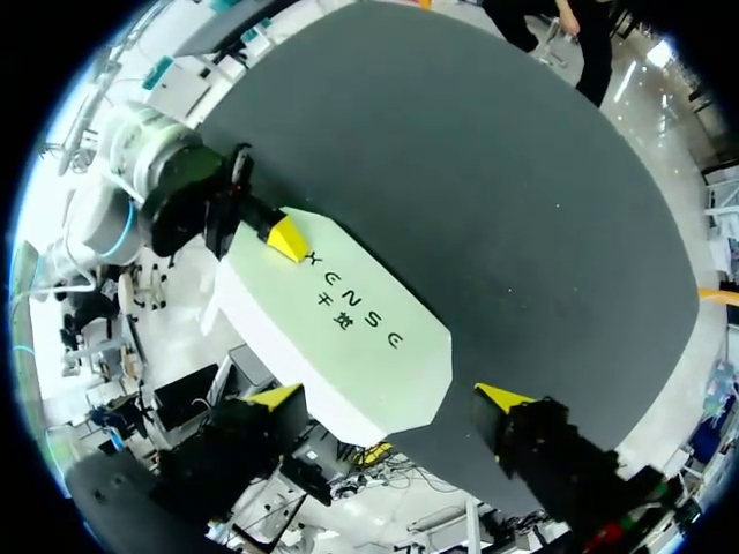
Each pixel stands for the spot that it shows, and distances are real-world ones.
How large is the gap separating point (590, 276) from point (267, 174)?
51.8 centimetres

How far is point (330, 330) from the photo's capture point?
0.193m

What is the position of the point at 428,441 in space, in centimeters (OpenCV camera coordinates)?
(6.5, 22.1, 31.5)

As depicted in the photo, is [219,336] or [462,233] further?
[219,336]

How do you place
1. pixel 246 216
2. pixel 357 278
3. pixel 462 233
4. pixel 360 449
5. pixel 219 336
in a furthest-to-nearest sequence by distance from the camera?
pixel 219 336, pixel 360 449, pixel 462 233, pixel 357 278, pixel 246 216

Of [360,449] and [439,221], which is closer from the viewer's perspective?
[439,221]

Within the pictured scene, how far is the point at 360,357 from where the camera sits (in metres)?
0.193

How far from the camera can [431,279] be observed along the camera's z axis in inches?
11.61

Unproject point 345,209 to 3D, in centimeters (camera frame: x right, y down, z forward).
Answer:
(-5.4, -11.5, 30.6)

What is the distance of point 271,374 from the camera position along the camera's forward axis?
40.93 inches

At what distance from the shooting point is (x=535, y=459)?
0.174 feet

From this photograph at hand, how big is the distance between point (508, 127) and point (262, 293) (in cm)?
37.6

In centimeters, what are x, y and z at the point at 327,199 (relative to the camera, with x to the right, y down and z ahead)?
(-8.1, -13.3, 30.9)

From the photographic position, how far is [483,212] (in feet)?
0.905

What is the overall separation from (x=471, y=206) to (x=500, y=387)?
0.245m

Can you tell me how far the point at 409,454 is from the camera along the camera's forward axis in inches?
12.73

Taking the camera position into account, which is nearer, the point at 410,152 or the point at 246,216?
the point at 246,216

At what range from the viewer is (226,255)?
17.2 cm

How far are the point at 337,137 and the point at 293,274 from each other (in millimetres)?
235

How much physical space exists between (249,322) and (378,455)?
1.296 m

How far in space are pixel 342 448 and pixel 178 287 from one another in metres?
1.676

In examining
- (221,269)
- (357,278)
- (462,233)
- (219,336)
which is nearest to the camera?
(221,269)

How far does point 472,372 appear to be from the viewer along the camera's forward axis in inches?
11.63
